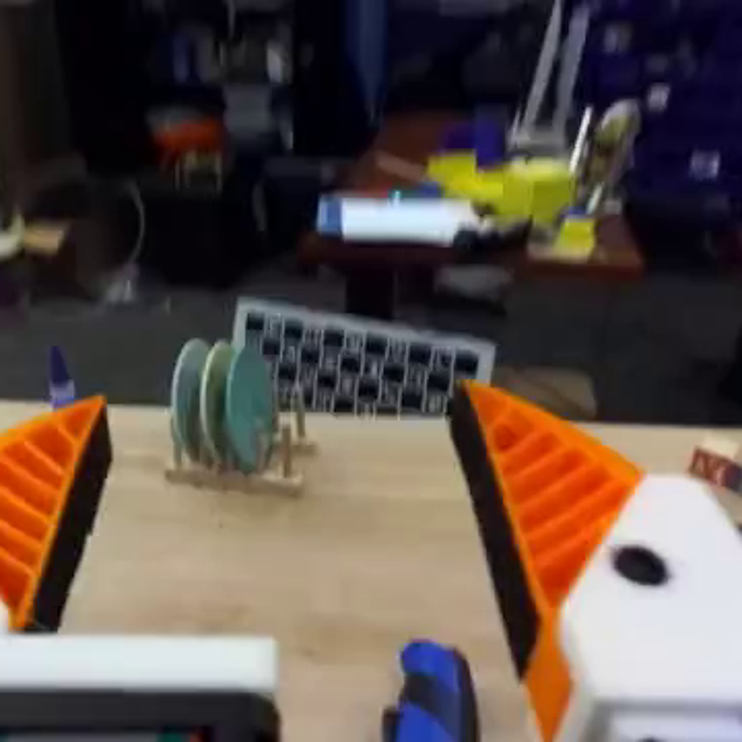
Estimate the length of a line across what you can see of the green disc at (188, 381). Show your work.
True size ≈ 9.8 cm
Edges: (183, 449), (192, 340)
Size in pixels = sqrt((192 - 183)^2 + (449 - 340)^2) = 109 px
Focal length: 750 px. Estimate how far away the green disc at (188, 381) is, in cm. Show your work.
Depth = focal length * true size / size in pixels = 750 * 9.8 / 109 = 67.4 cm
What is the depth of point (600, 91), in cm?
347.9
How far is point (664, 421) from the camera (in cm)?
234.0
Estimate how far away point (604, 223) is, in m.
1.643
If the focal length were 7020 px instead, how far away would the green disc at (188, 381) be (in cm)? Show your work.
Depth = focal length * true size / size in pixels = 7020 * 9.8 / 109 = 631.2 cm
